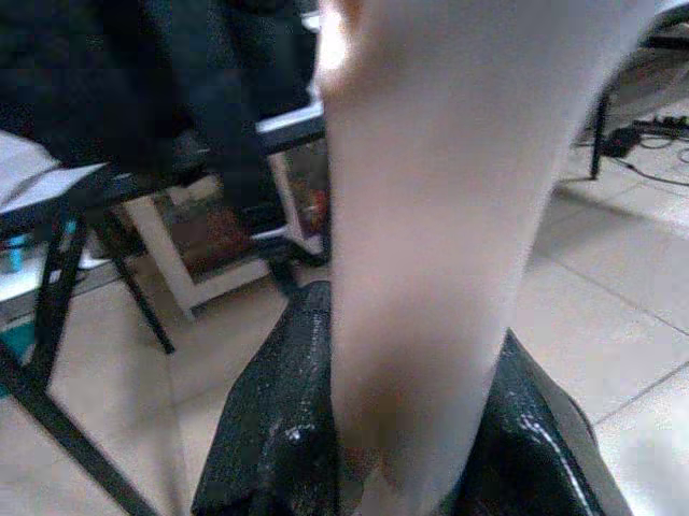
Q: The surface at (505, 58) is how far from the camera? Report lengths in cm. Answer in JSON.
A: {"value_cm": 4.5}
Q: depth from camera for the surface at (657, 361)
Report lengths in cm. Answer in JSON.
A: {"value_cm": 86.0}
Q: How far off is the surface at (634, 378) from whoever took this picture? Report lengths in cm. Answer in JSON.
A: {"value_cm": 84.3}
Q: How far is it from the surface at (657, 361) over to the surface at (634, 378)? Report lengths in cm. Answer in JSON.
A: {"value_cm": 6.8}
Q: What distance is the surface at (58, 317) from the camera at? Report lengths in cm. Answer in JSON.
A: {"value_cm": 58.9}
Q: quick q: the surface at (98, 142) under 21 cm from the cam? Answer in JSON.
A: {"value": false}
